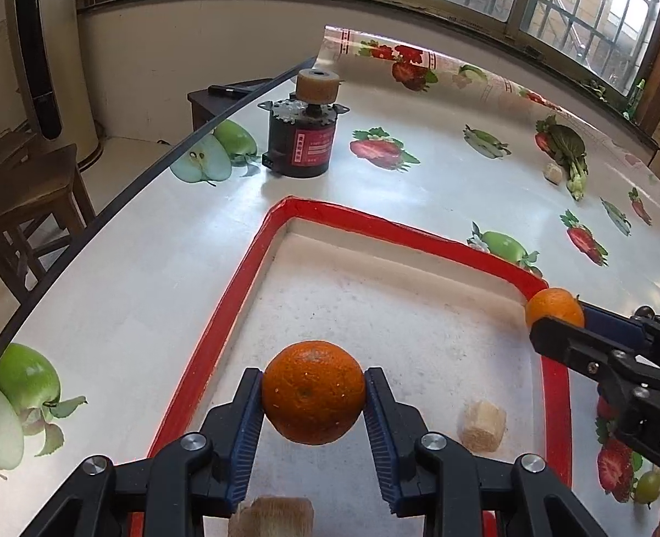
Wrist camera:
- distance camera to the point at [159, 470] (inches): 2.4
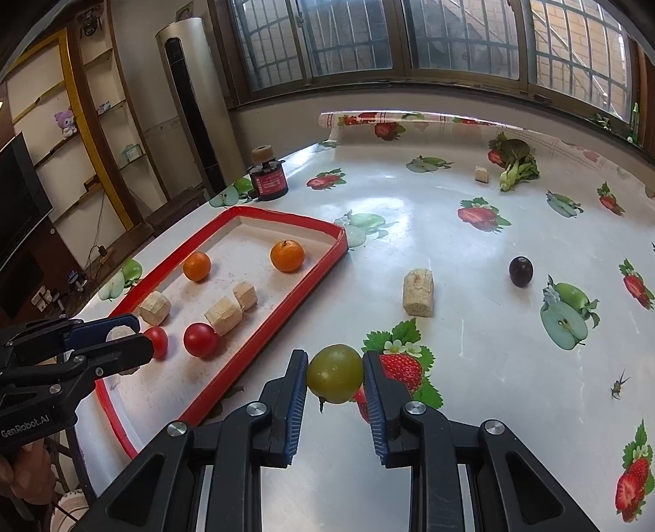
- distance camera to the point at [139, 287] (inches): 11.1
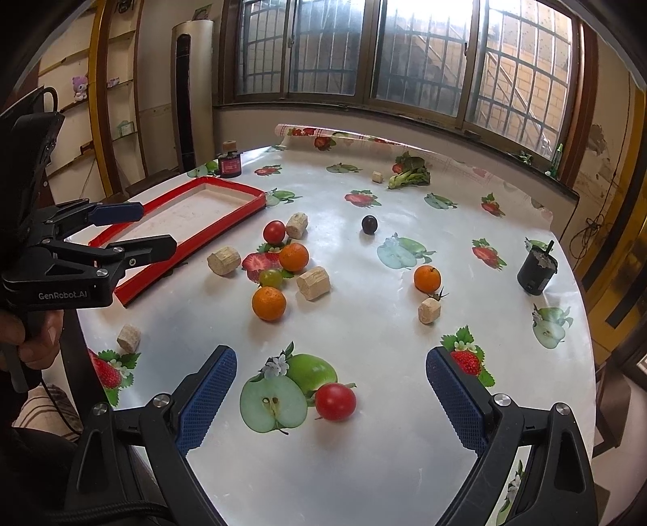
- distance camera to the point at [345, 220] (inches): 16.1
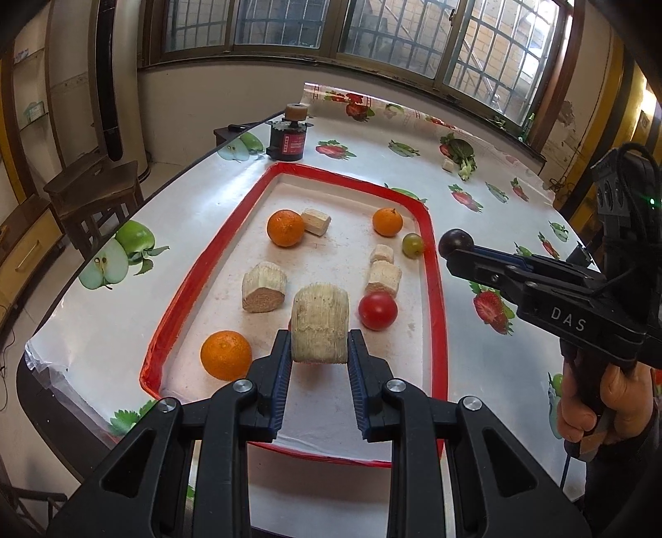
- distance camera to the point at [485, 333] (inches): 8.9
